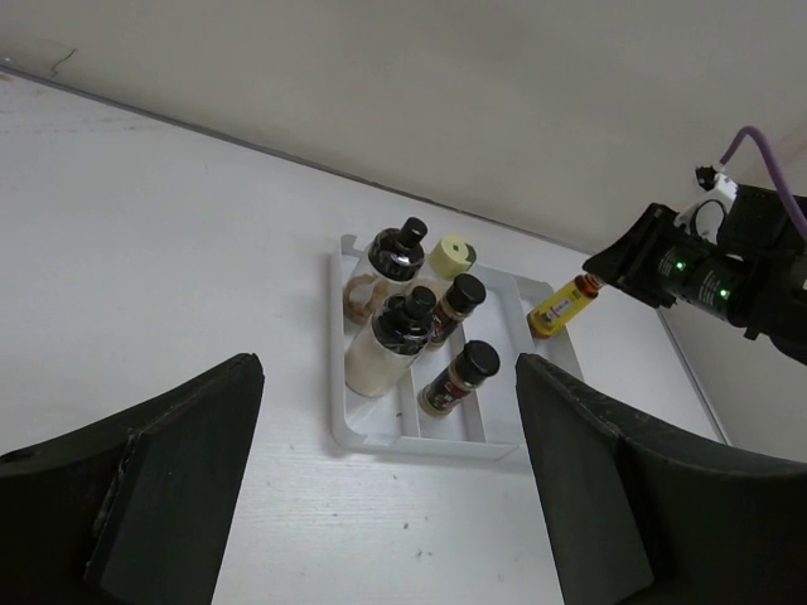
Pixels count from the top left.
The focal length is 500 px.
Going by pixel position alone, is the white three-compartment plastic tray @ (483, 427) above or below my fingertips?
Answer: Below.
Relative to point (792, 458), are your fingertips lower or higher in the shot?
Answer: Higher.
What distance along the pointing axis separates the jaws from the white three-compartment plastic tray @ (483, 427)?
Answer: 154 millimeters.
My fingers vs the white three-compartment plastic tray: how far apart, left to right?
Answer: Right 89 millimeters.
